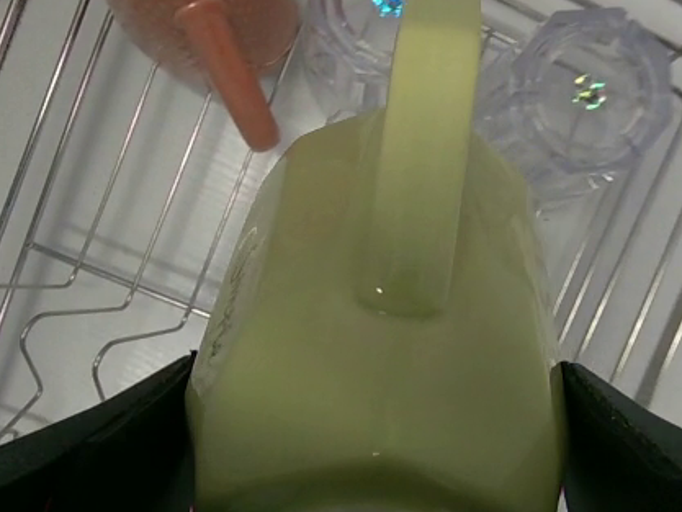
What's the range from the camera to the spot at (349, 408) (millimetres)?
98 millimetres
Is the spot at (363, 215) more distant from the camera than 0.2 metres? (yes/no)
No
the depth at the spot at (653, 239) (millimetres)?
359 millimetres
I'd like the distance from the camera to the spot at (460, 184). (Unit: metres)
0.106 metres
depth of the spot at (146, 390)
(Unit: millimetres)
123 millimetres
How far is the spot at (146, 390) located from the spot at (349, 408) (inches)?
1.8 inches
